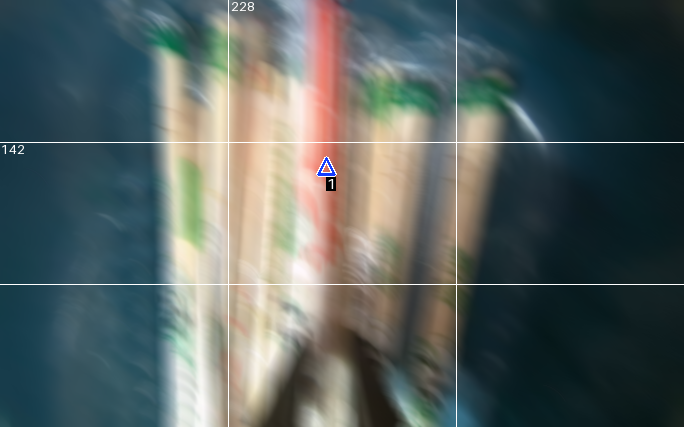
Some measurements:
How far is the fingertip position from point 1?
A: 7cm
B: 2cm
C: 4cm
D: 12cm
A: 7cm
